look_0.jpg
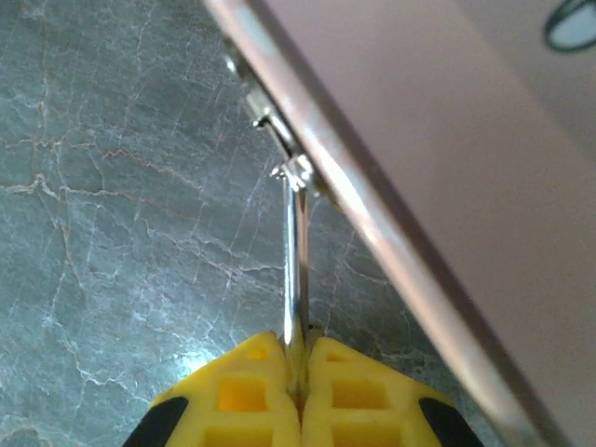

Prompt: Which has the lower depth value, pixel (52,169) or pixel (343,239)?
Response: pixel (343,239)

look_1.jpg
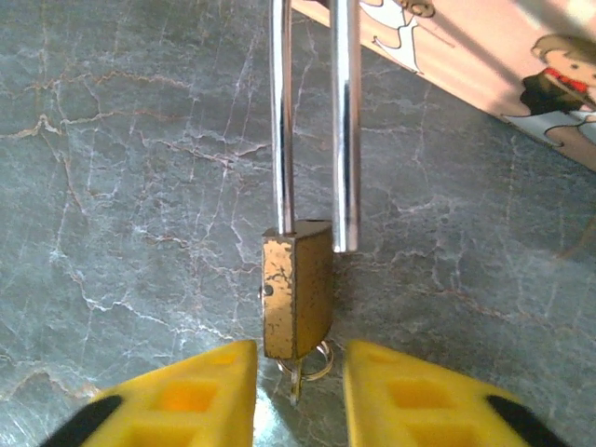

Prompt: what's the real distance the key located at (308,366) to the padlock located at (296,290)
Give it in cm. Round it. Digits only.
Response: 4

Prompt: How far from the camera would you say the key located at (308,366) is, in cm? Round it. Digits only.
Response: 10

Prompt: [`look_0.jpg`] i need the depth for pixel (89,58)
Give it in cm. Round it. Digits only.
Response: 14

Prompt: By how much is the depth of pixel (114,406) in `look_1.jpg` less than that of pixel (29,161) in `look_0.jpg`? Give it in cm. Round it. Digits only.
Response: 8

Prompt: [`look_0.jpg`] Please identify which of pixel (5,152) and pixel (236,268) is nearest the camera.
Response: pixel (236,268)

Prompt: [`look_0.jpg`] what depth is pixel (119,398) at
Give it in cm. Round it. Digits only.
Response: 13

